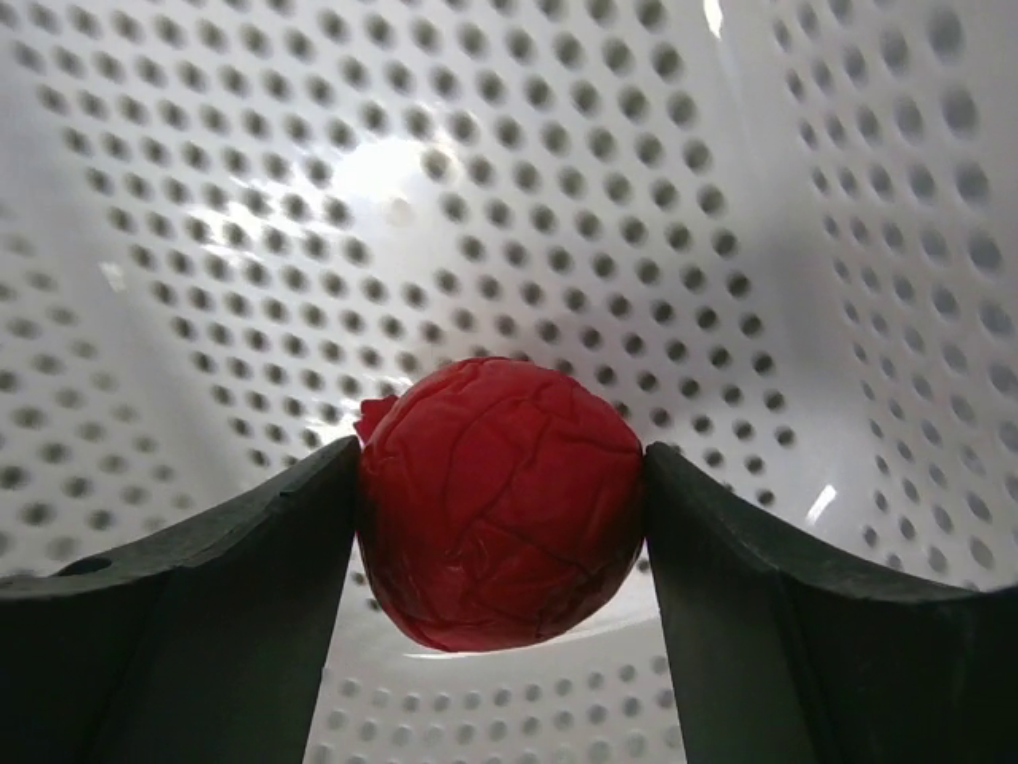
gripper aperture needed for the red wrinkled toy fruit?
=> Approximately 5.9 centimetres
